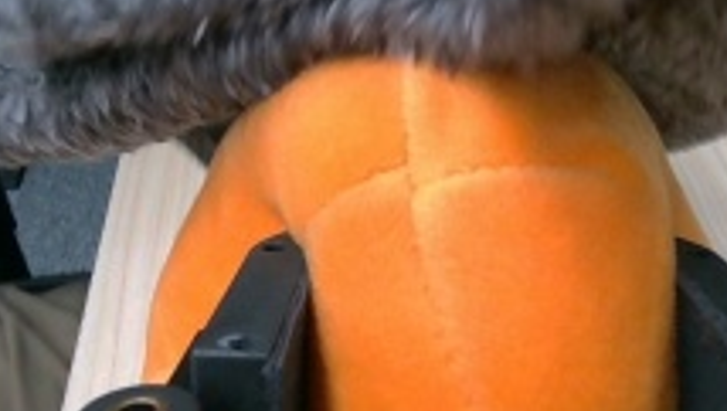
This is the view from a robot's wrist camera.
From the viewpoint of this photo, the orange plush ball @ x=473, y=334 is 73 millimeters away.
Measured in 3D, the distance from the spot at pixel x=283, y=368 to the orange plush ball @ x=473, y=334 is 19 millimeters.
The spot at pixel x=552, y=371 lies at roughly 73 millimeters from the camera.
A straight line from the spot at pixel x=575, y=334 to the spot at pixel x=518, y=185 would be 16 millimeters long.
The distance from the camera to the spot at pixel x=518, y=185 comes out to 76 millimeters.
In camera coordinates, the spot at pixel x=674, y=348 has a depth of 81 millimeters.
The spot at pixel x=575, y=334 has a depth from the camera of 74 millimeters.
